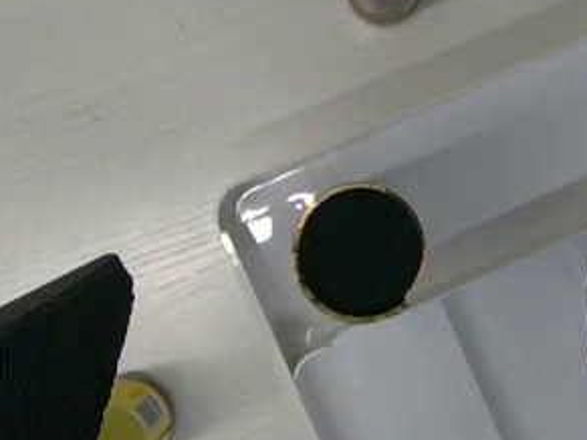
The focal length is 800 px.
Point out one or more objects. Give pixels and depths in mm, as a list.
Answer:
- tray [527, 362]: 407 mm

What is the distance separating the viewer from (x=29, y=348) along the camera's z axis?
113mm

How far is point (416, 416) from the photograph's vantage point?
0.412 meters

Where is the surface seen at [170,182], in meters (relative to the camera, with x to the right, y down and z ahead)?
(-0.062, -0.020, 0.419)

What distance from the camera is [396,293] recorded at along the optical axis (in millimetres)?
243

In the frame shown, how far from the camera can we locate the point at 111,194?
0.421 metres

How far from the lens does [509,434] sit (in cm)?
40.9

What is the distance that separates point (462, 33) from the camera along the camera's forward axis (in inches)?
16.04

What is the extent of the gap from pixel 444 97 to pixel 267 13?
4.05 inches

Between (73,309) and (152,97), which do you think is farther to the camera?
(152,97)

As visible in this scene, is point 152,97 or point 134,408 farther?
point 152,97

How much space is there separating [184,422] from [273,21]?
21.3cm

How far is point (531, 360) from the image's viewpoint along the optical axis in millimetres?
407

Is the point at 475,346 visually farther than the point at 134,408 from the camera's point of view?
Yes

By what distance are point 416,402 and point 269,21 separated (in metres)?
0.213

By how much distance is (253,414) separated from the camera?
42.1 centimetres

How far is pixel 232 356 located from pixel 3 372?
1.046 ft

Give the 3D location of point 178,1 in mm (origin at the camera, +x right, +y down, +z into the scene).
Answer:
(-59, -114, 416)
